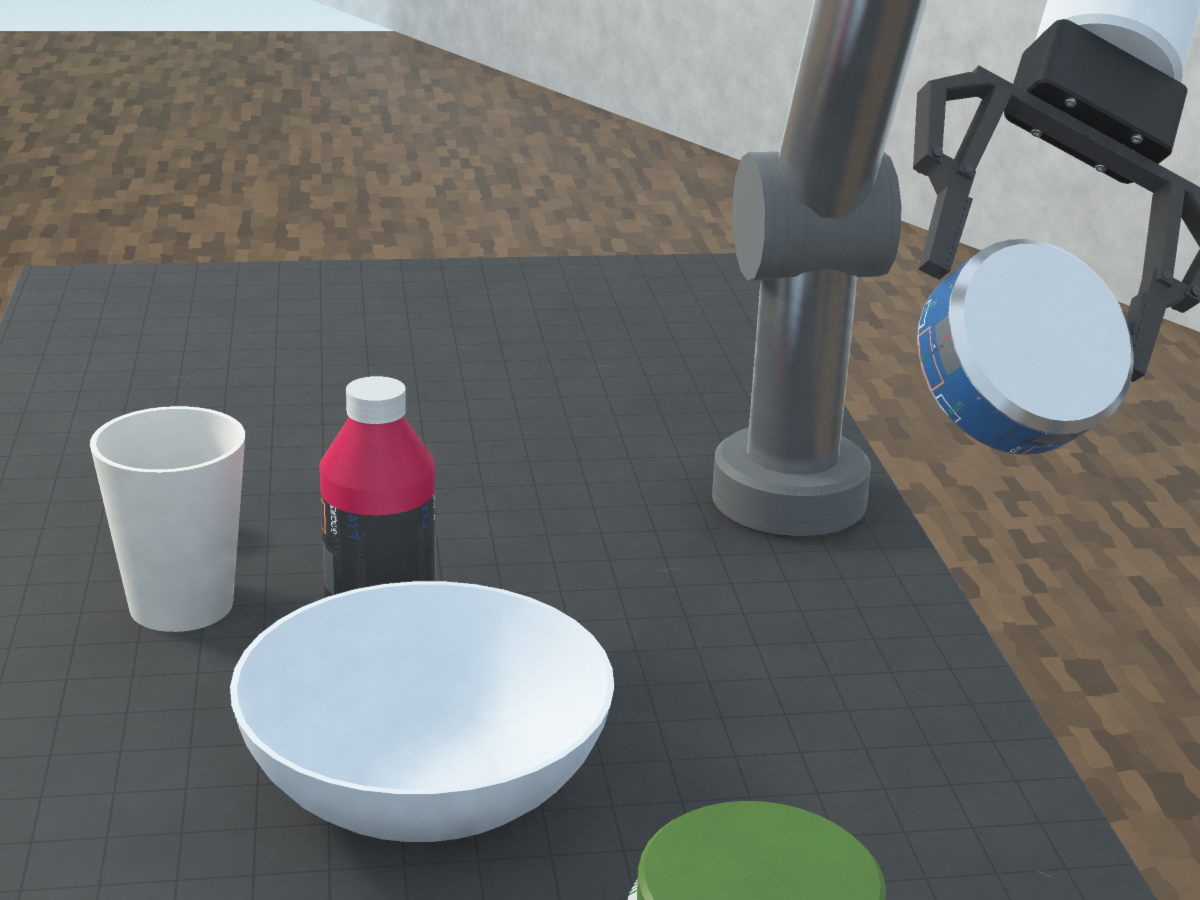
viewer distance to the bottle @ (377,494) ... 90.9 centimeters
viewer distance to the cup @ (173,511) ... 92.5 centimeters
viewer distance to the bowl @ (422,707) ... 89.5 centimeters
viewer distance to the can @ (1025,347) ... 71.7 centimeters
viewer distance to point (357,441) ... 91.1 centimeters
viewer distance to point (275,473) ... 113.7 centimeters
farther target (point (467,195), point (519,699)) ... point (467,195)
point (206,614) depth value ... 96.8 centimeters
